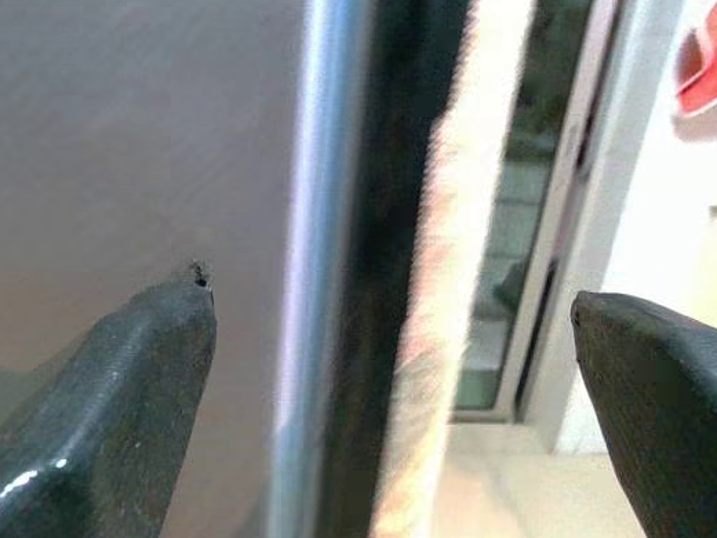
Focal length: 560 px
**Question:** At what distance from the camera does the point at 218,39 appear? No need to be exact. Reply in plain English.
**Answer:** The point at 218,39 sits about 0.10 metres away.

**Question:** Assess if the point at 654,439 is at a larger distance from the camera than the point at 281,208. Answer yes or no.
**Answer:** no

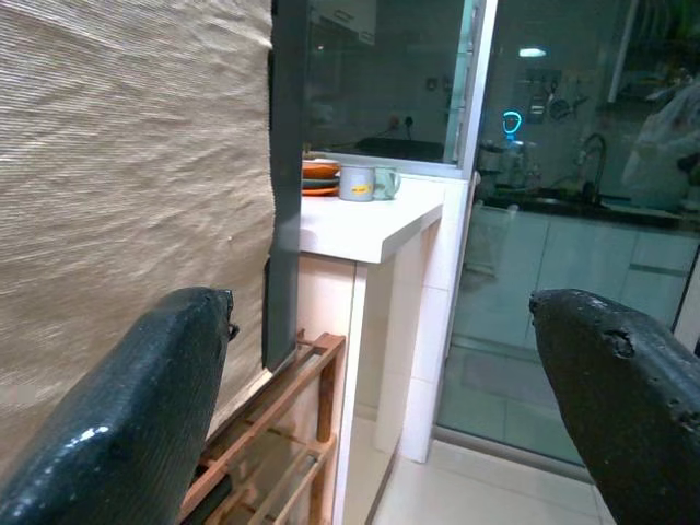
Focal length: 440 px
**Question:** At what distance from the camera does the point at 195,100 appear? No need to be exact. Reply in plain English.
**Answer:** The point at 195,100 sits about 0.30 metres away.

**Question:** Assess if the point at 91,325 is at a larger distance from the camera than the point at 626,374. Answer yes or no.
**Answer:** yes

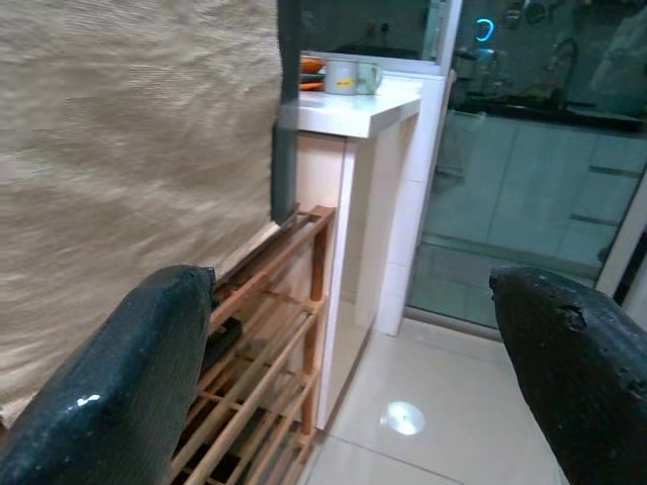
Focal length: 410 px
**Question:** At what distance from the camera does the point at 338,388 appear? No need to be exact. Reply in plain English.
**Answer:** The point at 338,388 sits about 0.94 metres away.

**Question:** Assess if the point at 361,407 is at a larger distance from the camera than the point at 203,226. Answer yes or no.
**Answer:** yes

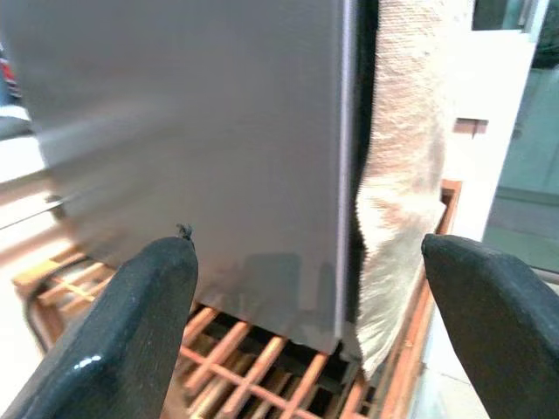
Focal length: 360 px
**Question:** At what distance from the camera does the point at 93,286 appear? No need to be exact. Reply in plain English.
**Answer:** The point at 93,286 sits about 0.47 metres away.

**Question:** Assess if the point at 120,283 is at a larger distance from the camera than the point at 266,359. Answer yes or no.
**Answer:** no

